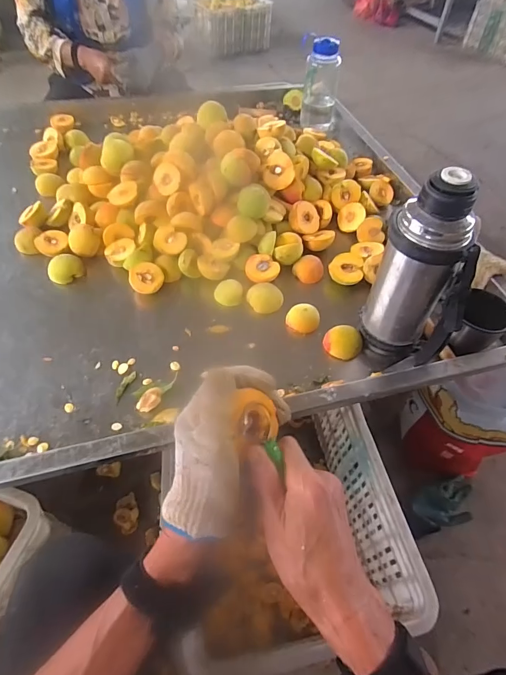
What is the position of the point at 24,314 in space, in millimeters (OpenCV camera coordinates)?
(-394, -40, 652)

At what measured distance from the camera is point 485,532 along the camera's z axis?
32.48 inches

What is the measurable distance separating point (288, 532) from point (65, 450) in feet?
0.992

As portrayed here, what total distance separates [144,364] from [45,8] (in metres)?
1.210

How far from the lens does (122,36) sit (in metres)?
1.190

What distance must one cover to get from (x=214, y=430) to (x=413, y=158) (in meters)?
1.947

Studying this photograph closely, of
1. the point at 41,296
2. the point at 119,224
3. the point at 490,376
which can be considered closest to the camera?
the point at 41,296

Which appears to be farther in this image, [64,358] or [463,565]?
[463,565]

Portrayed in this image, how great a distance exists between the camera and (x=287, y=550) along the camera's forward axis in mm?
289

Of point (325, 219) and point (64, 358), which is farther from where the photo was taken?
point (325, 219)

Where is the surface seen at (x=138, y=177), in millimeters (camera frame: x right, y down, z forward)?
(-234, -327, 773)

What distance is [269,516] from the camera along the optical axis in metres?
0.301

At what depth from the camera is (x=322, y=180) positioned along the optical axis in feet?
2.832

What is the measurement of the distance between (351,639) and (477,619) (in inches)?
26.79

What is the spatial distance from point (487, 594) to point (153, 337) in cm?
83.9

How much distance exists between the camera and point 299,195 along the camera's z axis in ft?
2.657

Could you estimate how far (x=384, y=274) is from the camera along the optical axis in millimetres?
539

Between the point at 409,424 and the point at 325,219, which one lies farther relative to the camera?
the point at 409,424

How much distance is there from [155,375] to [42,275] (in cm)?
33.1

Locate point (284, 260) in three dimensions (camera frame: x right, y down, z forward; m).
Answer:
(0.062, -0.148, 0.728)

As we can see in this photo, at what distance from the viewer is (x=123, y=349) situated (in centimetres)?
61.5

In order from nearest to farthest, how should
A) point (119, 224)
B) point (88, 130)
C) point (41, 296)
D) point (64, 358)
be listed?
point (64, 358) < point (41, 296) < point (119, 224) < point (88, 130)

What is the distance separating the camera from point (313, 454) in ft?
2.907
